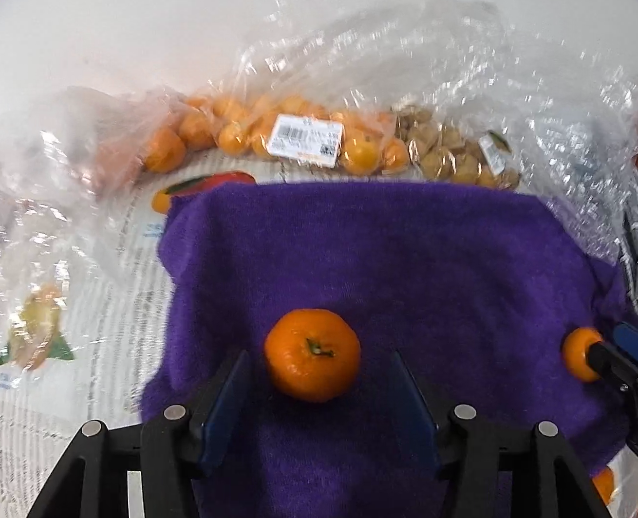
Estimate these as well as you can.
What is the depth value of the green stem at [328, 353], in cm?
11.2 centimetres, roughly.
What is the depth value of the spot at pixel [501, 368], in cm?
14.6 centimetres, roughly.
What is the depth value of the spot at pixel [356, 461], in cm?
11.5 centimetres, roughly.
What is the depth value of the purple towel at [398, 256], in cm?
18.8 centimetres, roughly.
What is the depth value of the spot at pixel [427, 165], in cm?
24.3 centimetres, roughly.
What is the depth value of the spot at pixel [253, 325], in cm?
15.1 centimetres, roughly.
